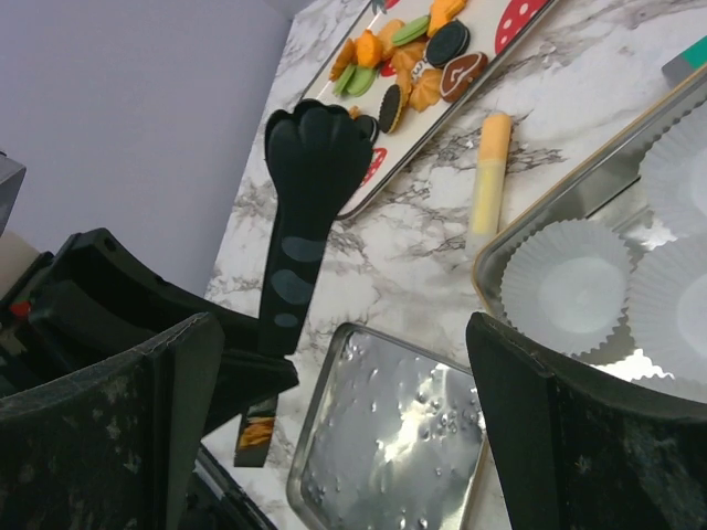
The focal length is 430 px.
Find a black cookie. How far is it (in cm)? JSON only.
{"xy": [447, 44], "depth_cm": 41.6}
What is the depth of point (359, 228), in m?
0.463
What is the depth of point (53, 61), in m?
0.591
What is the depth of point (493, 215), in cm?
32.9
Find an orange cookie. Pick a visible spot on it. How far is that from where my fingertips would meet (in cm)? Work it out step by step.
Where the fingertips would meet: pixel (339, 325), depth ~ 14.9 cm
Orange cookie: pixel (347, 54), depth ~ 51.9 cm
Forward = object depth - fingertip depth = 51.9 - 14.9 = 37.0 cm
Right of the fingertips ~ -0.6 cm
Down from the fingertips ~ -27.7 cm
Straight-line distance = sqrt(forward**2 + right**2 + down**2) = sqrt(37.0**2 + (-0.6)**2 + (-27.7)**2) = 46.2 cm
